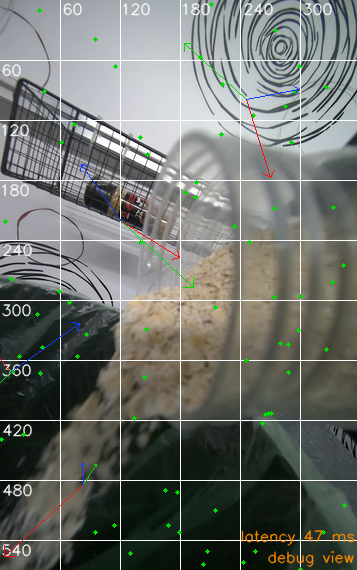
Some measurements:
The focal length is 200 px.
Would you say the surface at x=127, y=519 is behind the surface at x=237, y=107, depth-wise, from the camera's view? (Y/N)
N
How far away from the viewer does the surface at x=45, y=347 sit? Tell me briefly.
The surface at x=45, y=347 sits about 11.8 centimeters away.
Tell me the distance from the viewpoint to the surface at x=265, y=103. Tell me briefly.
Close to 38.2 centimeters.
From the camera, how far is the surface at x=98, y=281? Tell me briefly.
Roughly 45.7 centimeters from the viewpoint.
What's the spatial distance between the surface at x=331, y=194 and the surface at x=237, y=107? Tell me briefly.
The distance is about 46.6 centimeters.
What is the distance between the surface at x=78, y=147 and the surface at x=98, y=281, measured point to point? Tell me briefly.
Around 25.1 centimeters.
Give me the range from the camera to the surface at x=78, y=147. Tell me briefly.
Somewhere near 33.4 centimeters.
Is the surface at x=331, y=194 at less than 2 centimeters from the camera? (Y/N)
N
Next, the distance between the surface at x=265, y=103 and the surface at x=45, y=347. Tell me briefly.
approx 52.7 centimeters
